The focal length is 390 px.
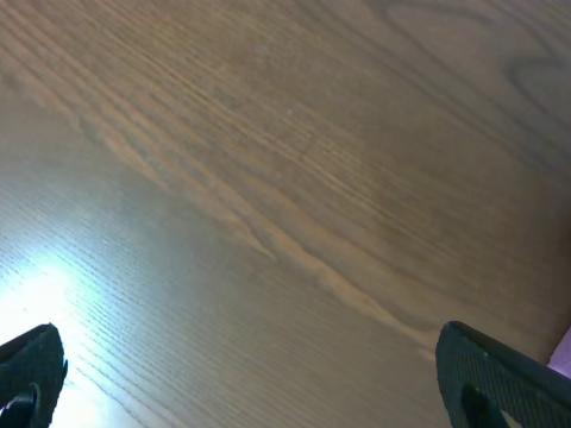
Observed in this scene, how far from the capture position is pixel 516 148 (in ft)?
1.178

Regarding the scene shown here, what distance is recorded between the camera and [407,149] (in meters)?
0.348

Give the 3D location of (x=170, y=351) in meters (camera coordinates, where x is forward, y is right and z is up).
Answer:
(0.313, -0.096, -0.114)

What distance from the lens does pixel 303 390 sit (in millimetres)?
323

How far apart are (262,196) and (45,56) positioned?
23.0 cm

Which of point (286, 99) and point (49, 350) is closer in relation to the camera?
point (49, 350)

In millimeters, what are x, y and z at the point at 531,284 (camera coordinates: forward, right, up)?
(350, 207, -60)

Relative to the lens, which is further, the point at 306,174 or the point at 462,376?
the point at 306,174

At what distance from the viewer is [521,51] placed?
36.7 centimetres

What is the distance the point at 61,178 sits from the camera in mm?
313

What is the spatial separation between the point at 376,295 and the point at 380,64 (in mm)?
202

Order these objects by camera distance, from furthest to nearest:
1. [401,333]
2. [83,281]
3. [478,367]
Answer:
[401,333]
[83,281]
[478,367]

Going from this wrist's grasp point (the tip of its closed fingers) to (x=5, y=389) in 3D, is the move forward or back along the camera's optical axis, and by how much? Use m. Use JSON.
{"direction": "back", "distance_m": 0.026}

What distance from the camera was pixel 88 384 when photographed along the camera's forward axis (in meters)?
0.303

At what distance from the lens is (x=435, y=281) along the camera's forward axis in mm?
342

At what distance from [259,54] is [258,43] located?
0.033 ft

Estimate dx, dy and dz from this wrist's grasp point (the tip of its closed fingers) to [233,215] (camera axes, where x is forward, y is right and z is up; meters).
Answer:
(0.233, -0.034, 0.033)

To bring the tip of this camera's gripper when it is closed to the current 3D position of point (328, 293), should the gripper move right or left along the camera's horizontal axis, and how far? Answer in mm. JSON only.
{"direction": "right", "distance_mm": 46}

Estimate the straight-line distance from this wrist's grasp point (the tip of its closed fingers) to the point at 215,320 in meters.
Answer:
0.236

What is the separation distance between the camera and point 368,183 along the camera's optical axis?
1.122 feet

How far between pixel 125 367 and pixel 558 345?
1.180 feet

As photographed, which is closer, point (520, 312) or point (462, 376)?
point (462, 376)

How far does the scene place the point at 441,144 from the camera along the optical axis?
35.2 cm

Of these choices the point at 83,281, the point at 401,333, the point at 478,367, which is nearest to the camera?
the point at 478,367

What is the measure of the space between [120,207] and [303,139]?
0.168 meters

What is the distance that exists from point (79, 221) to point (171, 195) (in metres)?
0.083

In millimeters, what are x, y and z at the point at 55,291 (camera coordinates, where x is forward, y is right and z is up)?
(306, -194, -66)
